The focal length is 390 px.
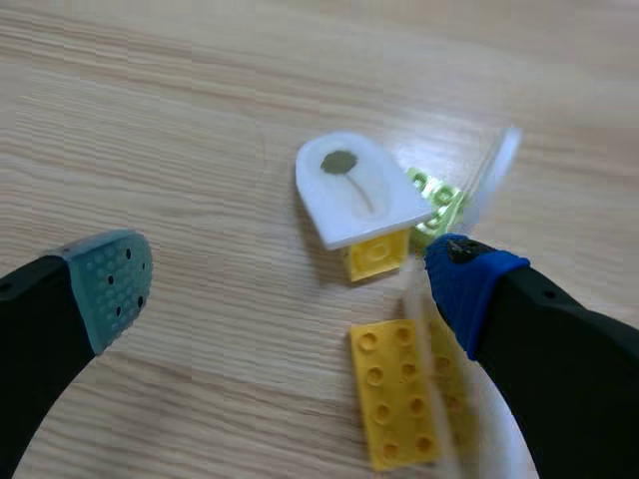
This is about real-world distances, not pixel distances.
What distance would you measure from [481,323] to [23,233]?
0.252 m

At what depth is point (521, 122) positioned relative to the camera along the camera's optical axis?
27.3 cm

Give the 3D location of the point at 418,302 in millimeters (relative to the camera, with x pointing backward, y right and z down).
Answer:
(-227, 54, 38)

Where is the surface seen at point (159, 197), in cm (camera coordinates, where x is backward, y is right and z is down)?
(-23.8, -10.2, -2.5)

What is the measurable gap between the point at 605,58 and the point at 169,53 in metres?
0.328

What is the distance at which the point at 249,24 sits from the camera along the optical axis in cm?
28.7

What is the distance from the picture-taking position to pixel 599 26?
0.308m

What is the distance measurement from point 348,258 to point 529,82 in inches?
7.97

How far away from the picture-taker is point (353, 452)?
20.0 cm

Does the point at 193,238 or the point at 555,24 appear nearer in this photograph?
the point at 193,238

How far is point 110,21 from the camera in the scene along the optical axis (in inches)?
11.03

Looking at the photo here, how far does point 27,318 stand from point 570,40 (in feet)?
1.239

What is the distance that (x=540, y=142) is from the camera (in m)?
0.269

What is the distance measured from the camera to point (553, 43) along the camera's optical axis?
29.9 centimetres

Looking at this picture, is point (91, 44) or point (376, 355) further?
point (91, 44)

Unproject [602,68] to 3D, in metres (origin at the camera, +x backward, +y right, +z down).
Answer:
(-0.294, 0.211, -0.129)

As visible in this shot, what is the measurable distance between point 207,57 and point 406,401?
257 millimetres

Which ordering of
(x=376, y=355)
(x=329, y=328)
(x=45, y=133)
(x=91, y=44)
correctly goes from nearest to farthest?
(x=376, y=355) < (x=329, y=328) < (x=45, y=133) < (x=91, y=44)

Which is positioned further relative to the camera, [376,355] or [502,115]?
[502,115]

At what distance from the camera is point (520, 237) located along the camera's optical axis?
244mm

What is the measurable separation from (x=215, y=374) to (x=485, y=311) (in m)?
0.158

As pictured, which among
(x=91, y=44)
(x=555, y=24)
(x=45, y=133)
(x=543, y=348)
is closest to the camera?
(x=543, y=348)

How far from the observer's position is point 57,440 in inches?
7.58
